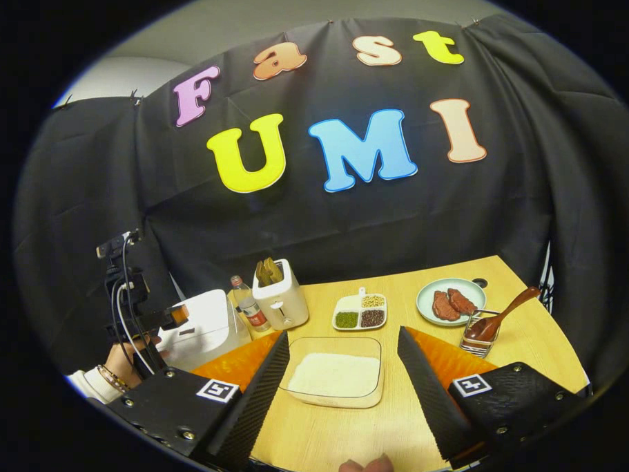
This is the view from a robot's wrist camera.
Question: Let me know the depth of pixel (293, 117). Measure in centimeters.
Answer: 68.8 centimeters

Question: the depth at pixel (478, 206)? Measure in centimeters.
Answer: 68.3 centimeters

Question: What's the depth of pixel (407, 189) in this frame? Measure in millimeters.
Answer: 724 millimeters

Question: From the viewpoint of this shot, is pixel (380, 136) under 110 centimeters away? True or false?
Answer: True

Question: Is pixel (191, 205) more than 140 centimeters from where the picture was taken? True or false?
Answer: False

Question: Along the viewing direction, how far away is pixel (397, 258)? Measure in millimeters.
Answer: 819 millimeters

